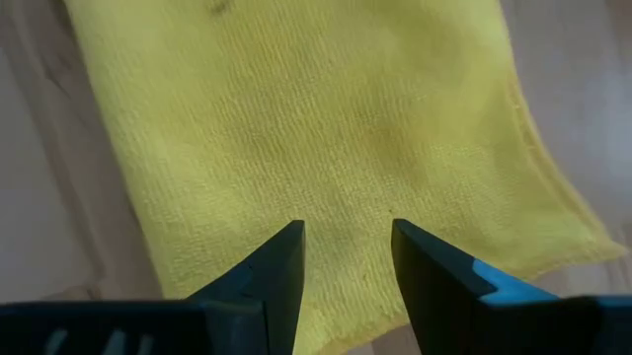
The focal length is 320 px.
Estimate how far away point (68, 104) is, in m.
0.116
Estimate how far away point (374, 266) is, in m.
0.125
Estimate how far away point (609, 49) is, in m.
0.130
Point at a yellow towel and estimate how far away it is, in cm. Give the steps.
Location: (328, 112)
Edge pixels: (133, 200), (514, 69)
Span in the image = √((514 - 133)² + (200 - 69)²) = 403 px
Physical span ≈ 15.6 cm
Depth = focal length × physical span / span in the image = 320 × 15.6 / 403 = 12.4 cm
